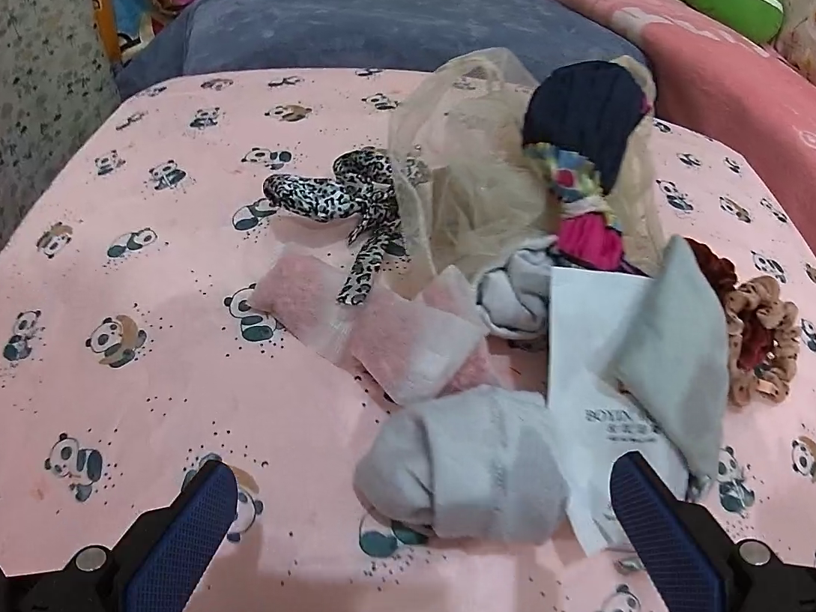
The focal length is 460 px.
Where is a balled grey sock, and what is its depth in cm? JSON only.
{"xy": [464, 475], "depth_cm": 13.4}
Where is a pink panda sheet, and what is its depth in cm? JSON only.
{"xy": [120, 258], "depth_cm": 22.6}
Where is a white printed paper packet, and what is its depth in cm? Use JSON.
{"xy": [584, 347], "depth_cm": 16.4}
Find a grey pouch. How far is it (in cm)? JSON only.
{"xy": [674, 347], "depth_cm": 15.6}
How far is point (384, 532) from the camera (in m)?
0.159
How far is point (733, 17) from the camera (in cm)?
77.9
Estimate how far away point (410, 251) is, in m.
0.194
